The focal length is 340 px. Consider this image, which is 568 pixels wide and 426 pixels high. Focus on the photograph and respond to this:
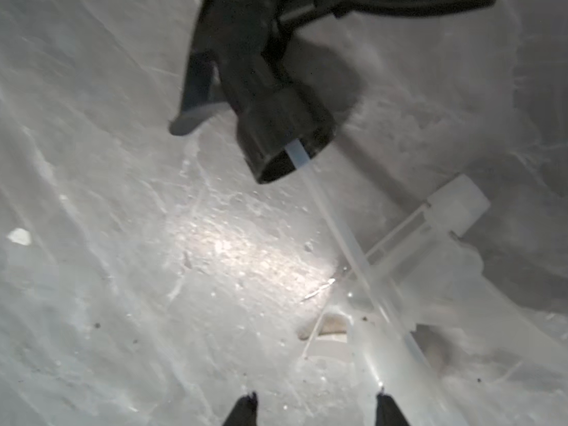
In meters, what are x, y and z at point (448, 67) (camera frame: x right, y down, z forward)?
(0.053, -0.044, 0.109)

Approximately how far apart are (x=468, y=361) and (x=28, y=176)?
0.685ft

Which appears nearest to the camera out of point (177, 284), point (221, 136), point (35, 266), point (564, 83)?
point (564, 83)

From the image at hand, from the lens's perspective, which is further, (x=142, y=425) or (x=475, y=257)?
(x=142, y=425)

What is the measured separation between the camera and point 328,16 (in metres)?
0.117

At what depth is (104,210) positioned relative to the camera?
0.163m

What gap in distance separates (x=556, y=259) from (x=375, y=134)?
0.073 metres

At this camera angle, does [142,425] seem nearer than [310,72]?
No

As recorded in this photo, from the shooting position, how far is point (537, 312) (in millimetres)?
117

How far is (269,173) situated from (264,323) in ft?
0.216

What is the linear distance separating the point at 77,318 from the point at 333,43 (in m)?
0.174

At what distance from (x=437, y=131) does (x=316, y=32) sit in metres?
0.052

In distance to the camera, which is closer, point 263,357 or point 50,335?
point 263,357

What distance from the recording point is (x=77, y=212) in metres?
0.168

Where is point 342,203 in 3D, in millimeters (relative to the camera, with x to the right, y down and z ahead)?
(23, -3, 129)

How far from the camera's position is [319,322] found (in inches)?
5.62

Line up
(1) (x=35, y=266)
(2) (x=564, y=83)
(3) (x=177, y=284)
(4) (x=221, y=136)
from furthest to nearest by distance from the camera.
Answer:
(1) (x=35, y=266) → (3) (x=177, y=284) → (4) (x=221, y=136) → (2) (x=564, y=83)

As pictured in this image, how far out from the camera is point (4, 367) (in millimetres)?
211

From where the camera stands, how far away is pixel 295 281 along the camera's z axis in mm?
143

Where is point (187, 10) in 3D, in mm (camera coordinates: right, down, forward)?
(-35, -70, 131)

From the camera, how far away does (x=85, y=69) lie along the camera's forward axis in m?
0.150

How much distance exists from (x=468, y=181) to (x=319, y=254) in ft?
0.194

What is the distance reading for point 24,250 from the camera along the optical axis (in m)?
0.184
